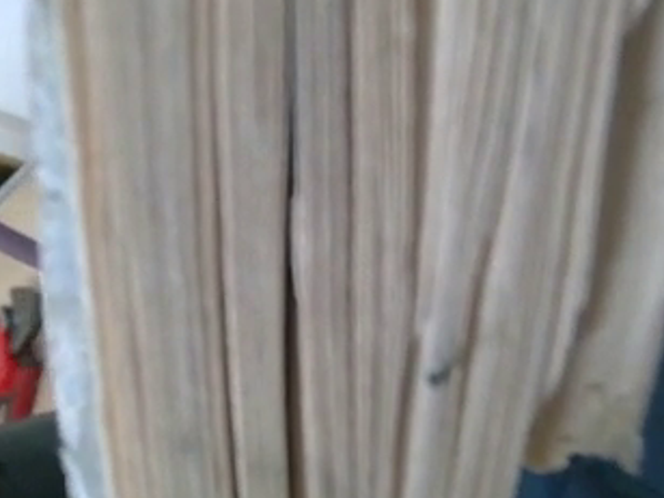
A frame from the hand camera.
(1) Does pixel <44, 395> appear closer to the camera than pixel <236, 59> in this picture?
Solution: no
(2) How much further from the lens than pixel <555, 406> is pixel <26, 458> (centimeters)? Round it. Say it as you would aloud.
Solution: twenty centimetres
(3) From the camera's point of view, is pixel <574, 384> more than 20 centimetres away?
Solution: no
(4) In the actual world, pixel <574, 384> is how far from pixel <44, 395> (centimeters)? Round it. Say it as you would aloud.
Solution: sixty-four centimetres
(5) camera to pixel <613, 151> distance pls
In centimeters, please. Round it. Say it as you would aloud.
Solution: six centimetres
(6) Say the depth of pixel <591, 113>. In centimeters, please. Round it. Say it as you would aloud.
Solution: six centimetres
